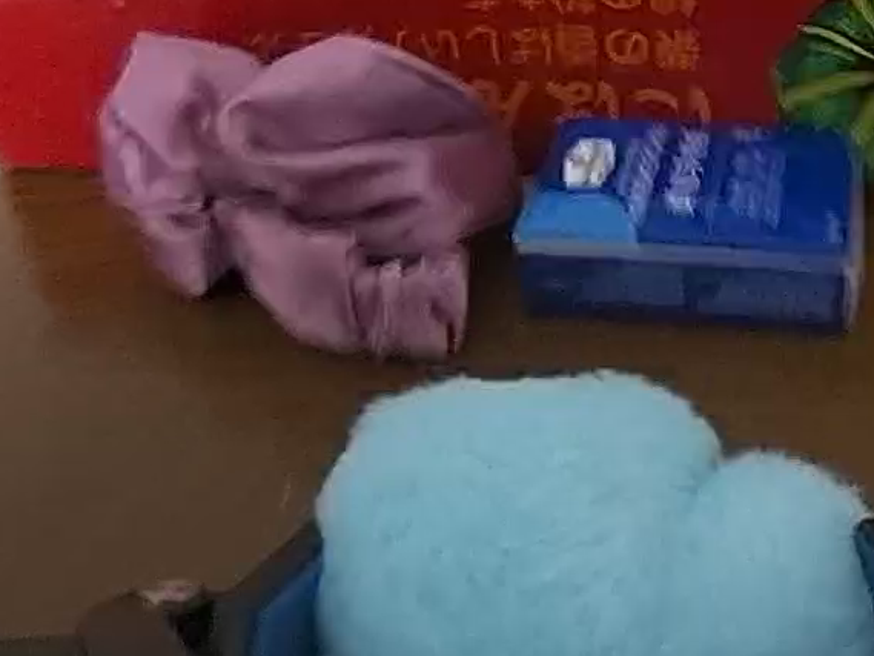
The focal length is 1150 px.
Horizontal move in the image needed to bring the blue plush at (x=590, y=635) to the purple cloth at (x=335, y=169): left.
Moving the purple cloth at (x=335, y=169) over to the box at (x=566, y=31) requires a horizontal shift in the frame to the right.
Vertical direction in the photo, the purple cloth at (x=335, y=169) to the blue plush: down.
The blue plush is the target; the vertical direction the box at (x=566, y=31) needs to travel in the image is down.
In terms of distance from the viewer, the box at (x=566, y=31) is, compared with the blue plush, farther.
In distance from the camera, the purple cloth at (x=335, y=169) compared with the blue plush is farther.
